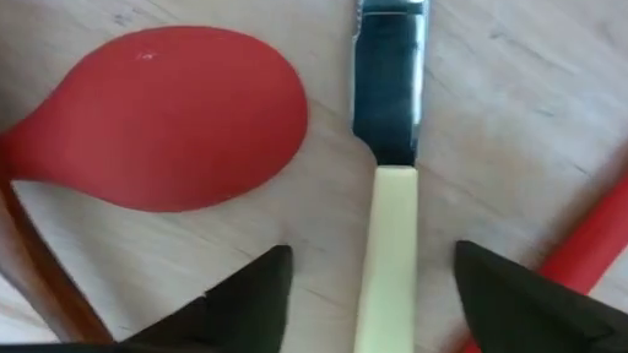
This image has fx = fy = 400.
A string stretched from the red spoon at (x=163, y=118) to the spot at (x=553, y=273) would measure 10.1 centimeters.
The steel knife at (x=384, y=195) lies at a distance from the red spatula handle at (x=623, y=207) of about 5.9 centimeters.
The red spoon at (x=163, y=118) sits 8.4 centimeters from the camera.
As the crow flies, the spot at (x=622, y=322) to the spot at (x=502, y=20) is 6.2 centimeters.
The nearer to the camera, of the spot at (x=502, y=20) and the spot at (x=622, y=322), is the spot at (x=622, y=322).
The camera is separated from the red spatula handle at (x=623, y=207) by 9.1 centimeters.
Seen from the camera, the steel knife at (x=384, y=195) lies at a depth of 8.7 centimeters.
